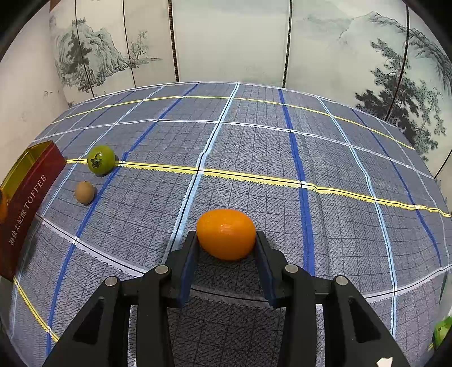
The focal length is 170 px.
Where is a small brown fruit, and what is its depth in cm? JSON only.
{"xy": [85, 191], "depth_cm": 13.9}
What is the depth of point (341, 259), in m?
0.110
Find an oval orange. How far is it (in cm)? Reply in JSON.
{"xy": [226, 232], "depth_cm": 9.9}
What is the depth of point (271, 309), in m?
0.092
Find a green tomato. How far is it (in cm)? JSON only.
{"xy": [101, 155], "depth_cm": 15.8}
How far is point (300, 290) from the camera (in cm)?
6.0
